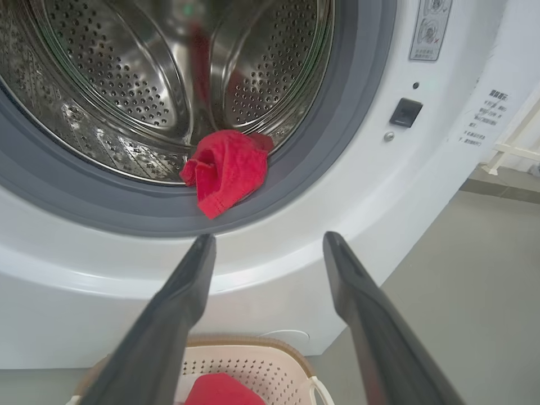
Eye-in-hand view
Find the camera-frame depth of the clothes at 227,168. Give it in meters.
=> Roughly 0.271 metres.
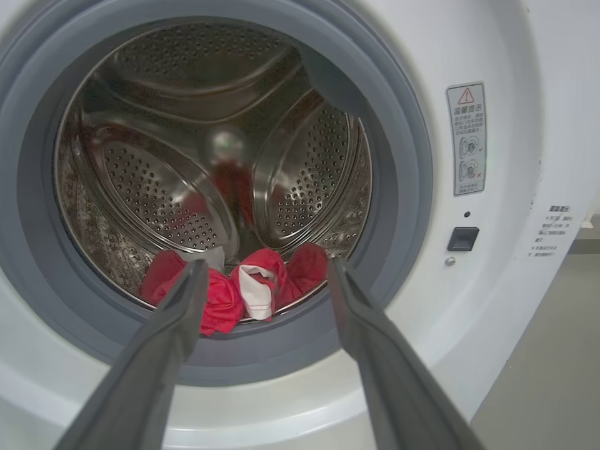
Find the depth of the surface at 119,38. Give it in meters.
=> Roughly 0.174 metres.
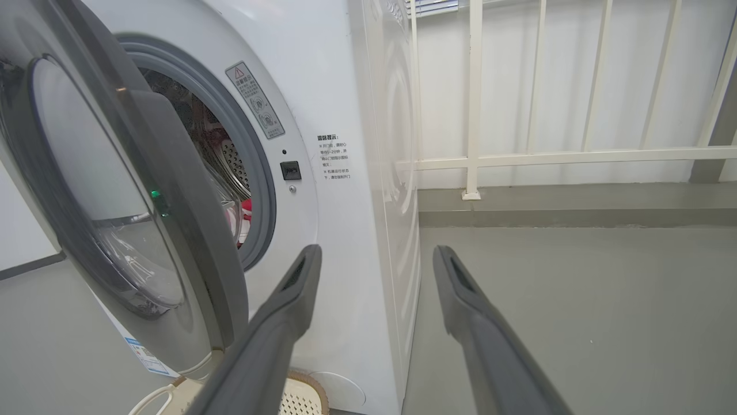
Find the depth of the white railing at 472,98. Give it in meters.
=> Roughly 1.070 metres.
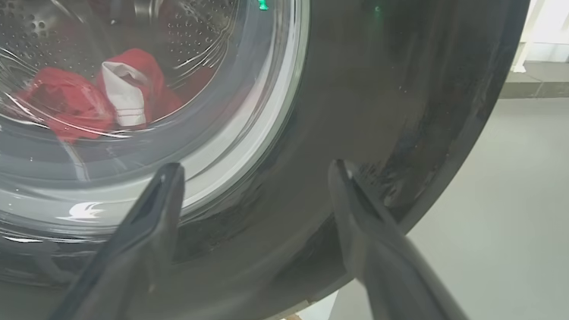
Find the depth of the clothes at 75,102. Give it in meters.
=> Roughly 0.354 metres.
